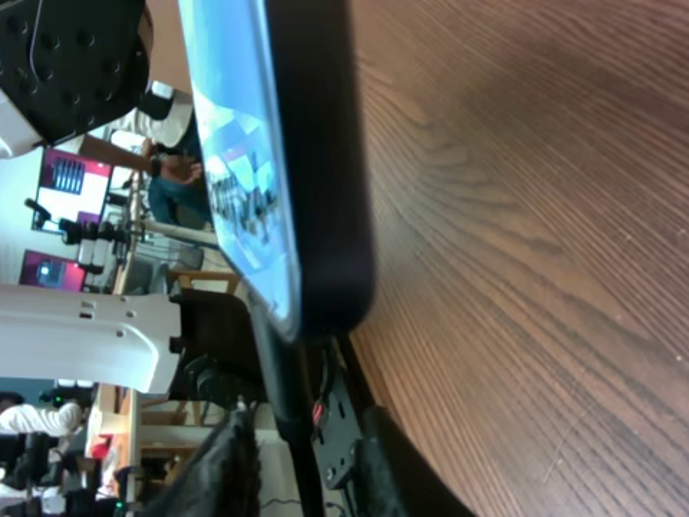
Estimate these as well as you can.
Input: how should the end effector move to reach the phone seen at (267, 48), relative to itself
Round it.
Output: Left: 0 cm, up: 7 cm, back: 3 cm.
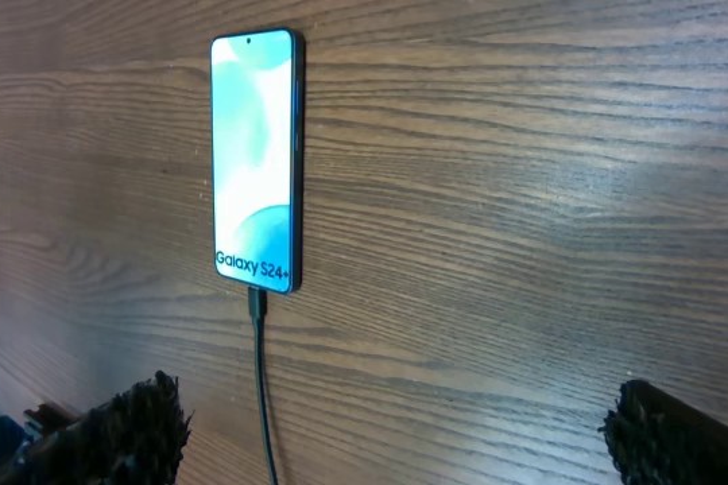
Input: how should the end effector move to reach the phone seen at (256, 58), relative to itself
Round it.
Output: Left: 9 cm, up: 6 cm, forward: 21 cm.
